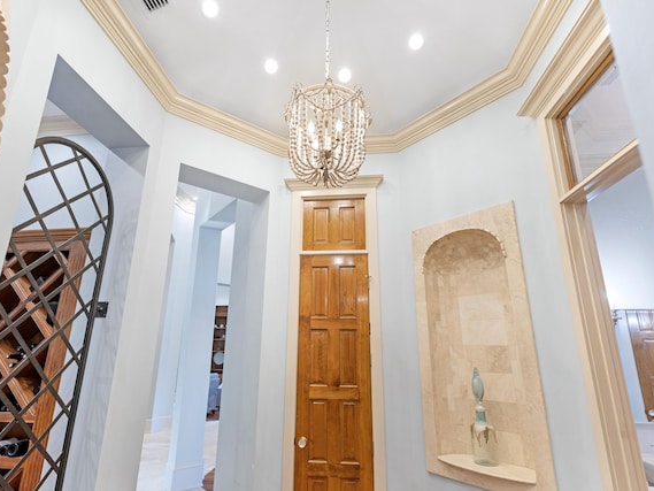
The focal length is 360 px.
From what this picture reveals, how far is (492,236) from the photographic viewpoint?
9.09 ft

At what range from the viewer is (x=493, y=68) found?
9.09 feet

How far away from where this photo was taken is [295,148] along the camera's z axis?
219cm

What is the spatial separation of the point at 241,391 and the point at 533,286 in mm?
2614

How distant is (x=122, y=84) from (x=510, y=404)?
3.56 m

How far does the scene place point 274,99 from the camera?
314 centimetres

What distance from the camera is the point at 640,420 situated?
10.0ft

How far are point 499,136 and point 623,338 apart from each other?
2.03 metres

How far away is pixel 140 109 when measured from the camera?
263cm

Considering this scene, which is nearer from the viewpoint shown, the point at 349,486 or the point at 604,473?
the point at 604,473

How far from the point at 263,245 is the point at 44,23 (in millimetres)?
2212

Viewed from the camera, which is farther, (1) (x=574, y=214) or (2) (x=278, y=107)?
(2) (x=278, y=107)

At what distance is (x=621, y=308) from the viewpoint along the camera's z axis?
3112mm

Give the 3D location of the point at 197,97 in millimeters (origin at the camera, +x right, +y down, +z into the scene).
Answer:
(-1136, -1293, 3085)

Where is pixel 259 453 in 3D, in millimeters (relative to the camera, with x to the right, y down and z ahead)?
(-572, 1744, 2984)

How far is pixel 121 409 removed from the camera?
2309 millimetres

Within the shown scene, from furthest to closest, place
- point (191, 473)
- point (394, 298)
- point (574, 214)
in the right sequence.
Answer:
point (191, 473) → point (394, 298) → point (574, 214)

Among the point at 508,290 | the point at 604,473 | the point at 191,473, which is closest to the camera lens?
the point at 604,473

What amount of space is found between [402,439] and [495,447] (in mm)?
679

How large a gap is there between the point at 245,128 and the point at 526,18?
2.35 m

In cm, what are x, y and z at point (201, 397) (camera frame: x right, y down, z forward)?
(-158, 191, 446)

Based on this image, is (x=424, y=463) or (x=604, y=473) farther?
(x=424, y=463)

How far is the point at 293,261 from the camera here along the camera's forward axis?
3.42m
